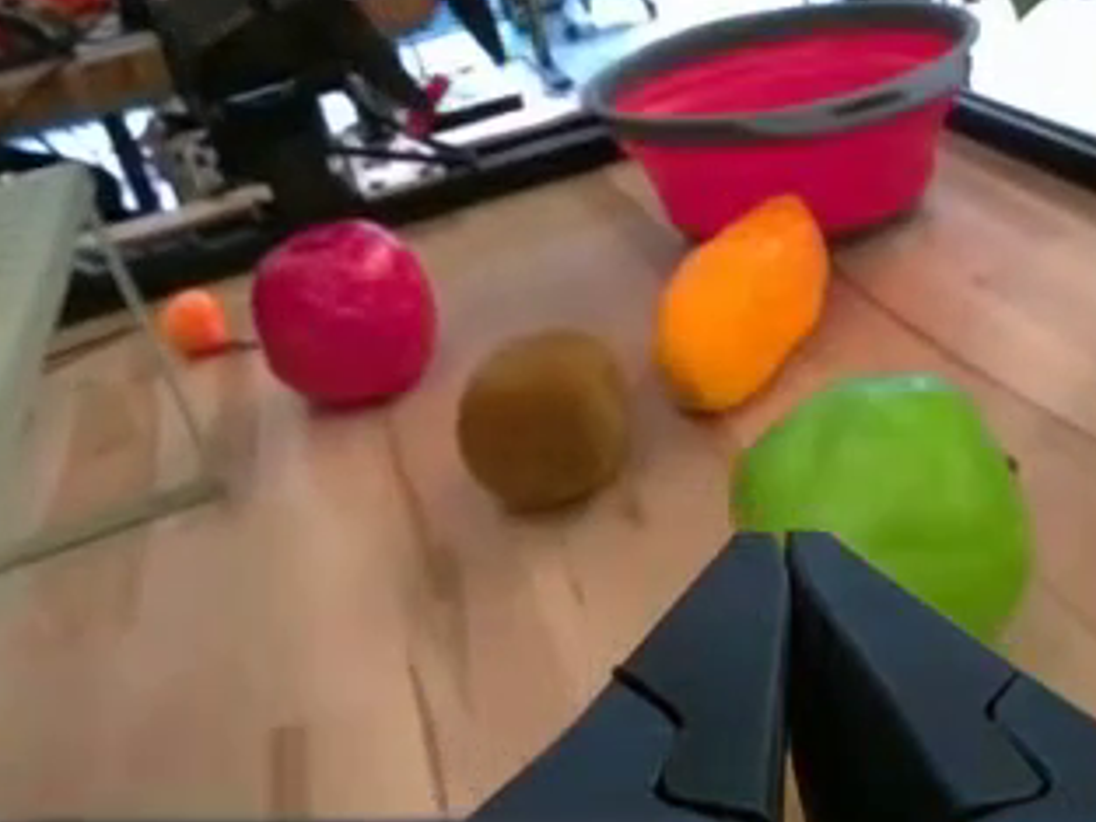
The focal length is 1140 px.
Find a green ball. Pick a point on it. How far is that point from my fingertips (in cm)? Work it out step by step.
Where the fingertips would meet: pixel (802, 592), depth ≈ 10.9 cm
Green ball: pixel (877, 470), depth ≈ 27.1 cm
Forward = object depth − fingertip depth = 27.1 − 10.9 = 16.2 cm
Right of the fingertips ≈ 3.3 cm
Down from the fingertips ≈ -0.1 cm
Total distance = √(forward² + right² + down²) = √(16.2² + 3.3² + (-0.1)²) = 16.5 cm
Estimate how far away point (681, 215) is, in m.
0.55
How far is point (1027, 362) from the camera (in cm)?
43.0
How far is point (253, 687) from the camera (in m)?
0.35
